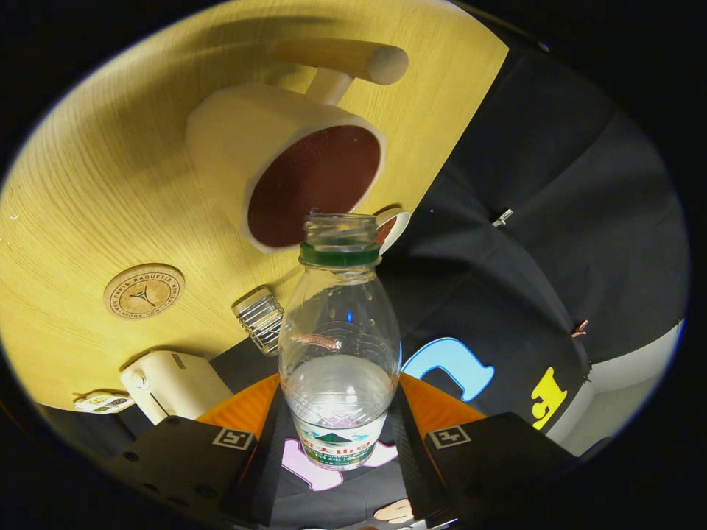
Let me know the depth of the surface at x=450, y=238. Report lengths in millimetres. Just the number.
893
As seen in the photo, which lies farther from the camera: the surface at x=174, y=146 or the surface at x=206, y=338?
surface at x=206, y=338
The surface at x=435, y=228 is further than the surface at x=310, y=131 by how much? Report lengths in millimetres. Just the number.
831
Say which is nearer to the lens: the surface at x=426, y=128 or the surface at x=375, y=381.
surface at x=375, y=381
How far is the surface at x=435, y=228 located from the surface at x=206, y=338? Report lengths in millimetres. Just the number.
861
What's the spatial distance between the surface at x=426, y=128 and the surface at x=310, y=131? Report lengths in millimetres. Just the number.
377
